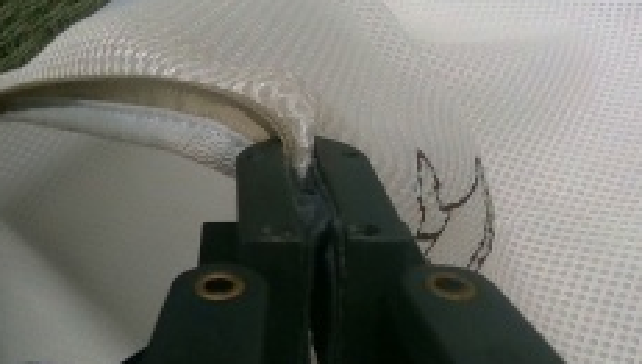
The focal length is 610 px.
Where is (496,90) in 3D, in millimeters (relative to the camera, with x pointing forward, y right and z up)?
(281, 77, 41)

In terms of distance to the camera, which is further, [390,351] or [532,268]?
[532,268]

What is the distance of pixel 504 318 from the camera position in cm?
7.0

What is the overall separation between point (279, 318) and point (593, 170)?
22.3 centimetres

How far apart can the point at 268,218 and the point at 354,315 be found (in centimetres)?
1.7

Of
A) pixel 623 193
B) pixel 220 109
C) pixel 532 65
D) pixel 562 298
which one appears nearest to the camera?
pixel 220 109

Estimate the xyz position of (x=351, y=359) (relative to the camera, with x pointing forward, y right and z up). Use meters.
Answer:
(0.082, 0.004, -0.023)

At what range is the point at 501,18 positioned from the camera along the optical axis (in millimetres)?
305

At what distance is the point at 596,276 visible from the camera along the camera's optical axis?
0.799ft

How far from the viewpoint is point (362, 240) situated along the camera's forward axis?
8.0 centimetres

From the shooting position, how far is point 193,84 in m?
0.129

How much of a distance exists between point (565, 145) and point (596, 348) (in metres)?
0.087

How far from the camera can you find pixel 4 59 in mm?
303

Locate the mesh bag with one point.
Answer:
(604,73)

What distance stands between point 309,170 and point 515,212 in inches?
6.44

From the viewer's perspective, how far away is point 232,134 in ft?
0.436

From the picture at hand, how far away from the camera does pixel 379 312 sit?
3.17 inches

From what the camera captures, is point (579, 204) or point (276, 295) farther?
point (579, 204)
